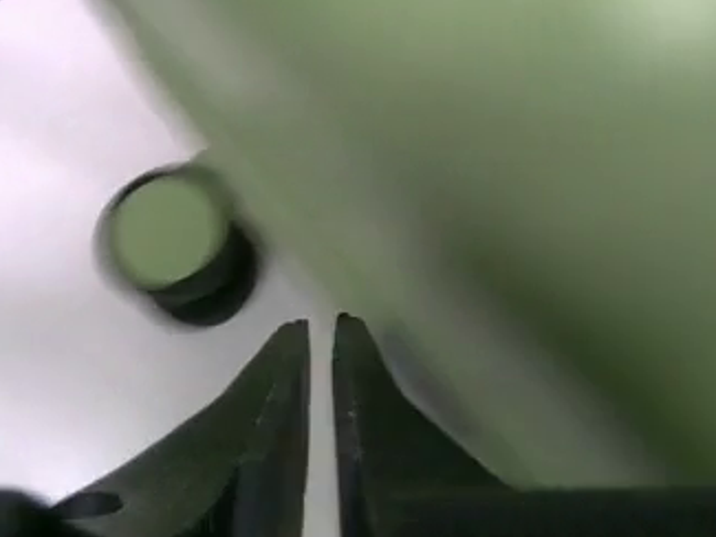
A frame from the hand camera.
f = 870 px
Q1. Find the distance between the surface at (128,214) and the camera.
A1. It's roughly 34.3 cm from the lens.

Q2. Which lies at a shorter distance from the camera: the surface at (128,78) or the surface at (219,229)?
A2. The surface at (219,229), I think.

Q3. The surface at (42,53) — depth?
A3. Roughly 47.0 cm.

